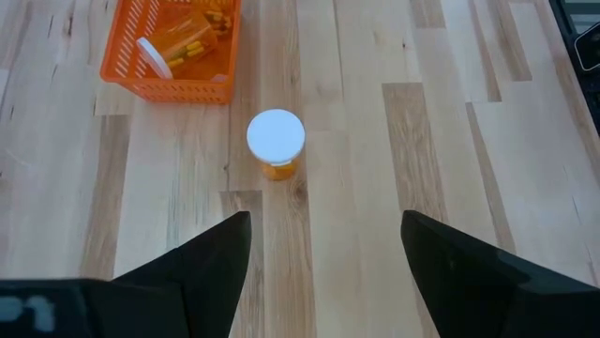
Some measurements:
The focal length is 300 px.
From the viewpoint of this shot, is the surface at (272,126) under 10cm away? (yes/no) no
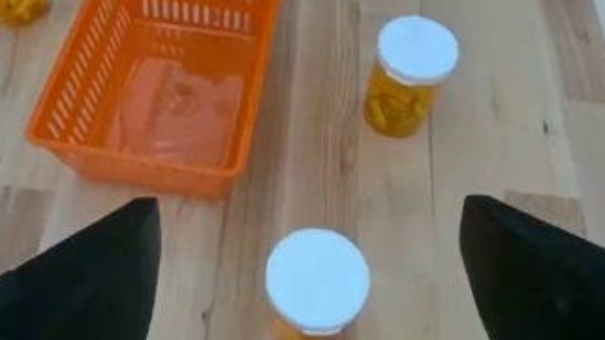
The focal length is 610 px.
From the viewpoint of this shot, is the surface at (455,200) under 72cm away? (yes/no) yes
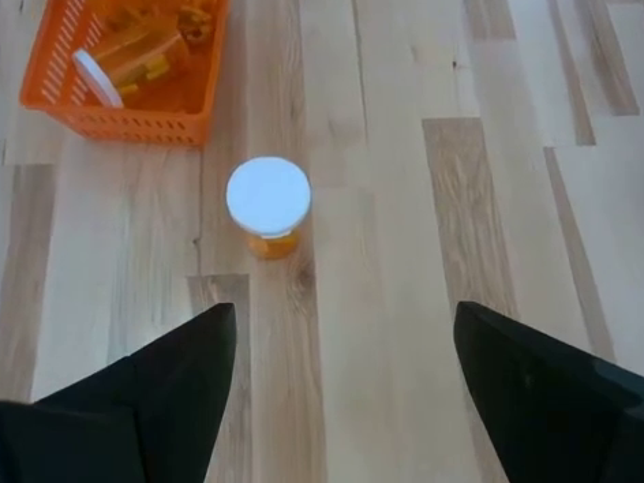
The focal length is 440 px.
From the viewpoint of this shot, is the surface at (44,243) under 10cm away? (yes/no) no
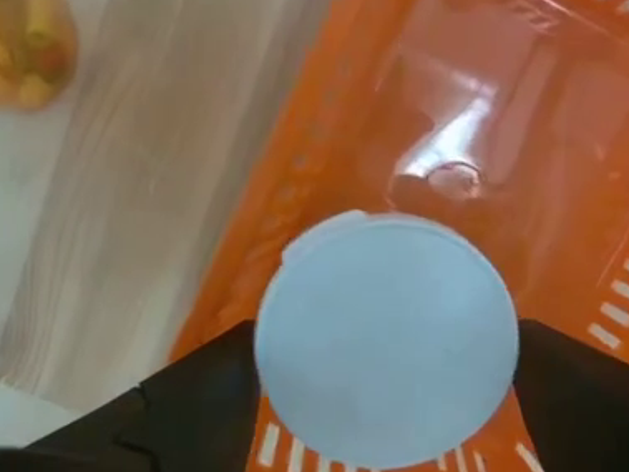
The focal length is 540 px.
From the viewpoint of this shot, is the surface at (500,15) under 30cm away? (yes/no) yes
